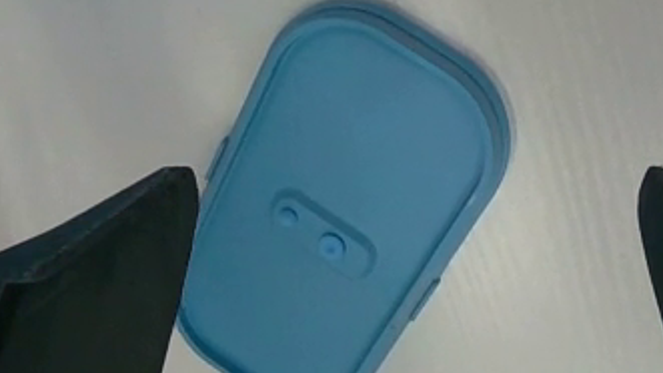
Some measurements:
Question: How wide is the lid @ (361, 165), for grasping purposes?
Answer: 9.9 centimetres.

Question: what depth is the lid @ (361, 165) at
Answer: 30.1 centimetres.

